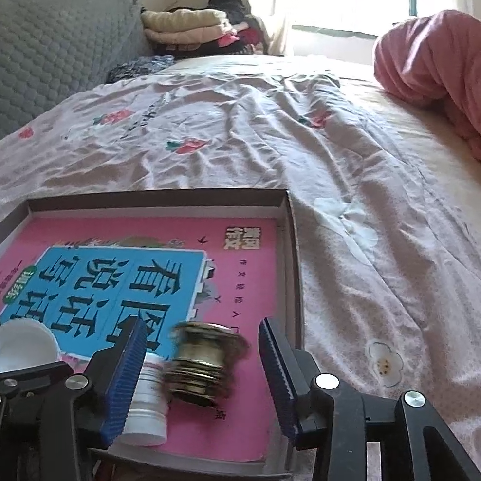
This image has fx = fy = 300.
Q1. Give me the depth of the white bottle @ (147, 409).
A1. 12.6 cm

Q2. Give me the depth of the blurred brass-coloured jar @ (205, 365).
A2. 13.9 cm

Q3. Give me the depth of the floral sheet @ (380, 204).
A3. 27.2 cm

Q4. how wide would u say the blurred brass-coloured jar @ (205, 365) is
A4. 3.3 cm

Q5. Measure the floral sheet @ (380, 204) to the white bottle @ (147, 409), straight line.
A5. 28.2 cm

